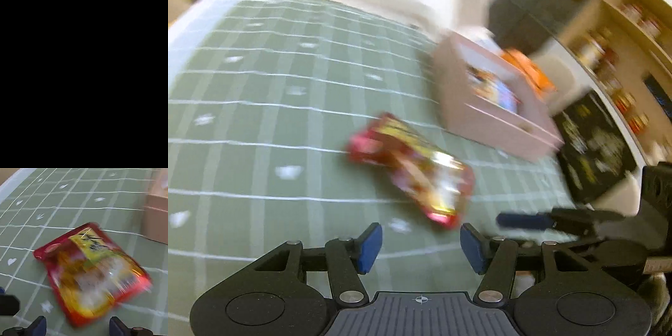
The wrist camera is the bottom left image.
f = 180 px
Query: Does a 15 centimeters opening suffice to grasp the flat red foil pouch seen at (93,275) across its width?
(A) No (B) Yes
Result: (B)
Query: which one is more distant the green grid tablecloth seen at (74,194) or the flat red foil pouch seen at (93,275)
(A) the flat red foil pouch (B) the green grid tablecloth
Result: (B)
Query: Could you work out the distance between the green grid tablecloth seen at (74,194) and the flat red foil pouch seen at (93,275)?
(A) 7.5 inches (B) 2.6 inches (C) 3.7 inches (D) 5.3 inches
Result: (A)
